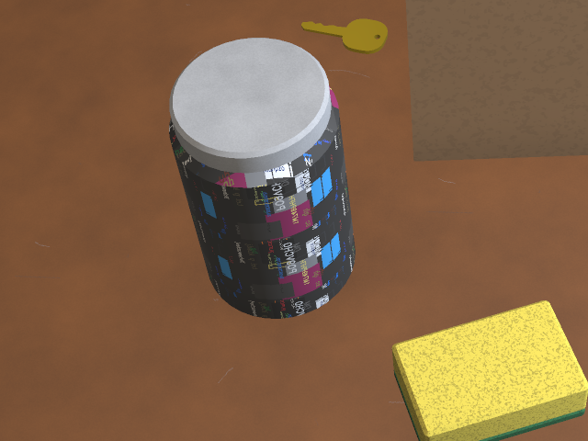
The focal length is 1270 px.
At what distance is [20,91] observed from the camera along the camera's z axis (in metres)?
0.84

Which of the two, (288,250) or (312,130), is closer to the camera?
(312,130)

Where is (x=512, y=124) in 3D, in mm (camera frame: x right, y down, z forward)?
(126, -56, 736)

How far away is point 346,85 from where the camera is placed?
80.9 centimetres

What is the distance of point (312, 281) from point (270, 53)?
12.8 centimetres

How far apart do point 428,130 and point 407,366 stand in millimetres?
159

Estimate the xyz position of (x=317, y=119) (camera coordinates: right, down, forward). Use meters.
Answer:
(0.011, -0.048, 0.605)

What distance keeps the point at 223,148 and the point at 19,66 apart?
0.30 metres

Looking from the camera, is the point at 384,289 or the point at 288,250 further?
the point at 384,289

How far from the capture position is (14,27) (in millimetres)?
874

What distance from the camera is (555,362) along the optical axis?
25.23 inches

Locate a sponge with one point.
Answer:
(491, 377)

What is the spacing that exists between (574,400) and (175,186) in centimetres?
27.6

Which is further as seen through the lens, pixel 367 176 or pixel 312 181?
pixel 367 176

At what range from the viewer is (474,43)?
684 mm

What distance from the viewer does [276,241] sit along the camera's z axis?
2.115 ft

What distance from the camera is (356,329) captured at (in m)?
0.70

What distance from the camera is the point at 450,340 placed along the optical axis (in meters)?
0.66
